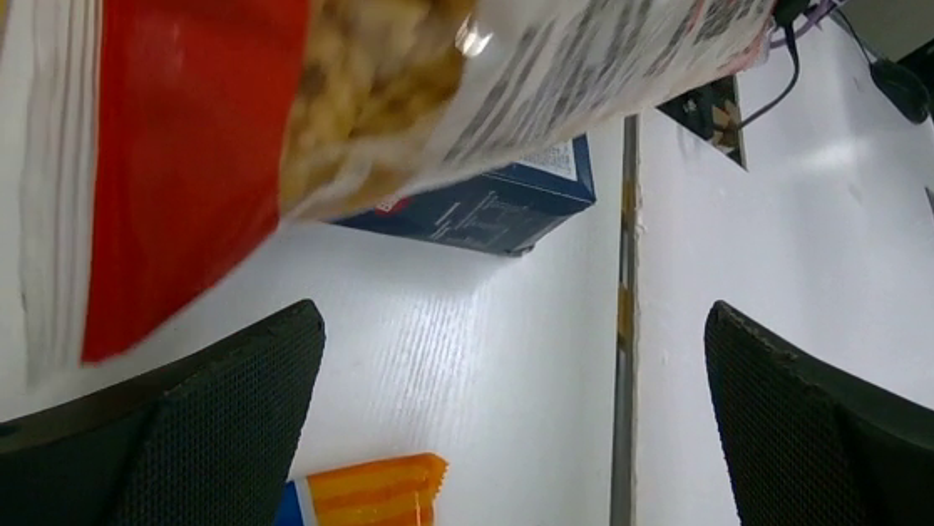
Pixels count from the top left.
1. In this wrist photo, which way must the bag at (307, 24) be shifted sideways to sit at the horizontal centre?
Right.
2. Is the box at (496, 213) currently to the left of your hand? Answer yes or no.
Yes.
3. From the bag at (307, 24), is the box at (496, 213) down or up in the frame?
Down.
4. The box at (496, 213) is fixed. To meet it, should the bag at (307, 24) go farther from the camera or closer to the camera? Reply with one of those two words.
Farther.
